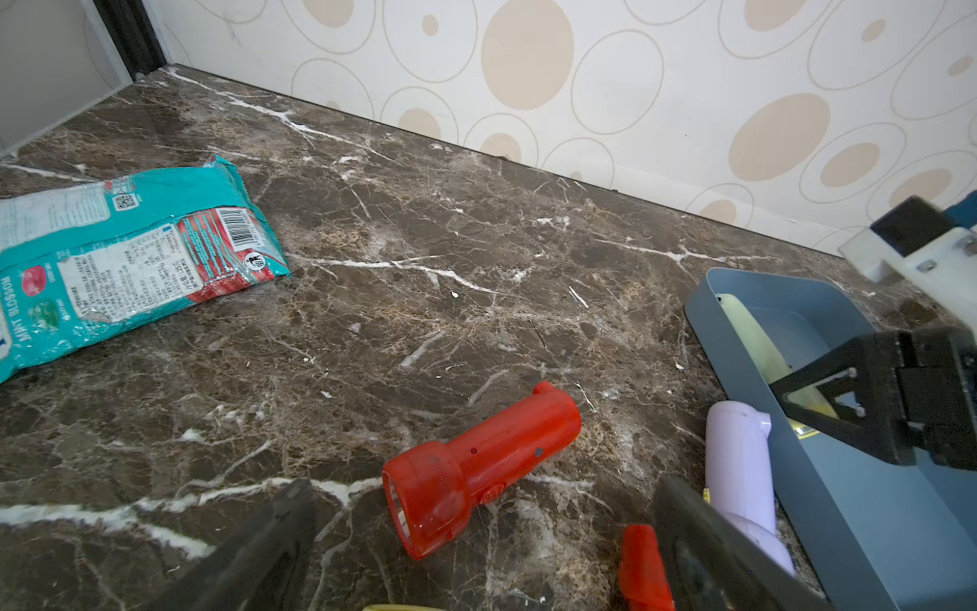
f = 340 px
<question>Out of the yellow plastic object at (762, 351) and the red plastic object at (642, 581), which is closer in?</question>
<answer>red plastic object</answer>
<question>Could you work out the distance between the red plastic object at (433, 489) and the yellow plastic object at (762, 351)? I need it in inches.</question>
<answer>11.4</answer>
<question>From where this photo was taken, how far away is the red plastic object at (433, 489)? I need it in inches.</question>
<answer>6.4</answer>
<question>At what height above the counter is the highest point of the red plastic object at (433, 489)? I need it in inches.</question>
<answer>1.7</answer>
